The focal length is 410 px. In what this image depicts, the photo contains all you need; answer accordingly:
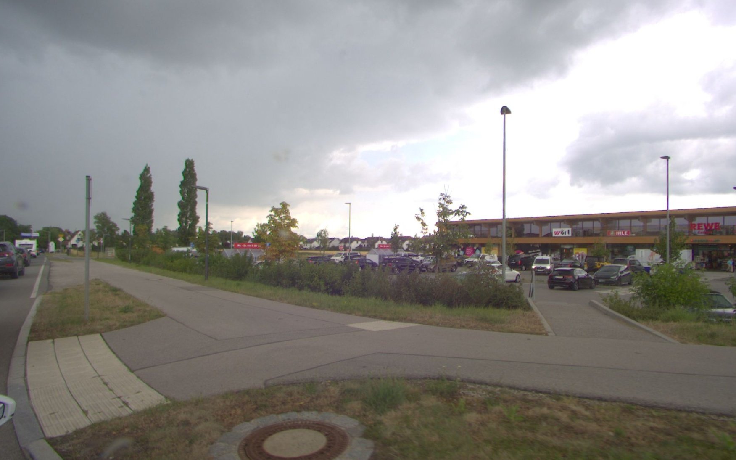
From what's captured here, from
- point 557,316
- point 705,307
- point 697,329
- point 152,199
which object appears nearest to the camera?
point 697,329

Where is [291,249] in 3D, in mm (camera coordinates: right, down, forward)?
(-4636, 1129, 25233)

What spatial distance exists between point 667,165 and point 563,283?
982cm

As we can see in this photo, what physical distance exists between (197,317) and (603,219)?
72066mm

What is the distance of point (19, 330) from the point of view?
7297 millimetres

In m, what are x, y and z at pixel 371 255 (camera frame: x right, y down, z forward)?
(0.47, 3.01, 51.35)

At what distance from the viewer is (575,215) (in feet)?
226

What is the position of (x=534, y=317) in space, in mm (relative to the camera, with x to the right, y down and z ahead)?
(3563, 1793, 8675)

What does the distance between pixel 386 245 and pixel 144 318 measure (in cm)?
4506

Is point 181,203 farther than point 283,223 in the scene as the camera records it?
Yes

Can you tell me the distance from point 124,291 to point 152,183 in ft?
220

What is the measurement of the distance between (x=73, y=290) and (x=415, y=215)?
11.5m

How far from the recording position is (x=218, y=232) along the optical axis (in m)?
37.2

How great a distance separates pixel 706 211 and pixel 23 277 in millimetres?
71368

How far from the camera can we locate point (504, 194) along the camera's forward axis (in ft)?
56.4

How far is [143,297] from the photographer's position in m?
11.5

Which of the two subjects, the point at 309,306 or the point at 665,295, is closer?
the point at 309,306

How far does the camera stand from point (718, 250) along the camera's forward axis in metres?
52.1

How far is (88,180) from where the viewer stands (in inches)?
306

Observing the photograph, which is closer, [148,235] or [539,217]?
[148,235]

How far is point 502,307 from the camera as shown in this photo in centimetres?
1030

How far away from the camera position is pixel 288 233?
24.8 m

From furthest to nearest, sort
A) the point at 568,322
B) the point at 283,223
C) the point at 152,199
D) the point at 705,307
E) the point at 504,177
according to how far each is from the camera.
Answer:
the point at 152,199 > the point at 283,223 > the point at 504,177 > the point at 705,307 > the point at 568,322
